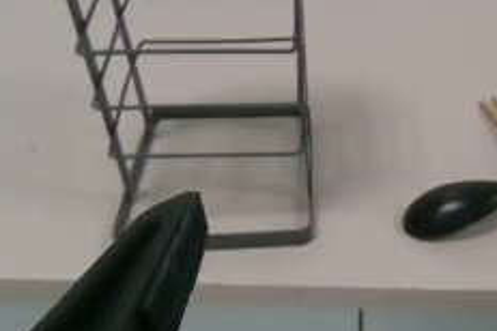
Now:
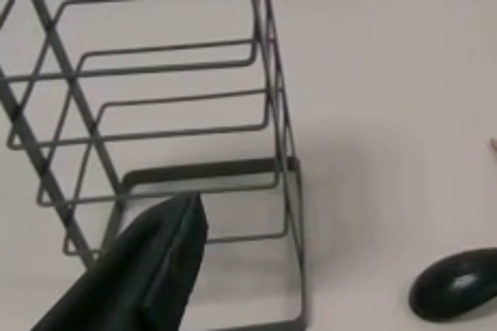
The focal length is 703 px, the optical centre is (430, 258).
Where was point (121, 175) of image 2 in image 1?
[151, 109]
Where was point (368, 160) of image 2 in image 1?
[371, 111]
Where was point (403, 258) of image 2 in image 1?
[399, 187]
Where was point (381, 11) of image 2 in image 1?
out of view
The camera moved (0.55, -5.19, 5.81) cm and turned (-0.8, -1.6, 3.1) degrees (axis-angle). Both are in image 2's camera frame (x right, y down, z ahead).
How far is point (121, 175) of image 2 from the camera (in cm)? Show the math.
Same point in image 1: (151, 109)
Lens distortion: small
With the camera's turn undone = (151, 109) rotated by (0.8, 1.6, -3.1) degrees = (165, 115)
Shift in y = 115 − 175 = -60 px
Pixels from centre = 115 − 258 = -143 px
Depth = (focal length × move down − pixels from centre × move ahead) / shift = (703 × (-5.19) − (-143) × 5.81) / (-60) = (-3648.57 − (-830.83)) / (-60) = -2817.74 / (-60) = 47.0 cm
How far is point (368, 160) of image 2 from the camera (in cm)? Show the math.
Same point in image 1: (371, 111)
Lens distortion: small
With the camera's turn undone = (371, 111) rotated by (0.8, 1.6, -3.1) degrees = (382, 104)
Shift in y = 104 − 160 = -56 px
Pixels from centre = 104 − 258 = -154 px
Depth = (focal length × move down − pixels from centre × move ahead) / shift = (703 × (-5.19) − (-154) × 5.81) / (-56) = (-3648.57 − (-894.74)) / (-56) = -2753.83 / (-56) = 49.2 cm
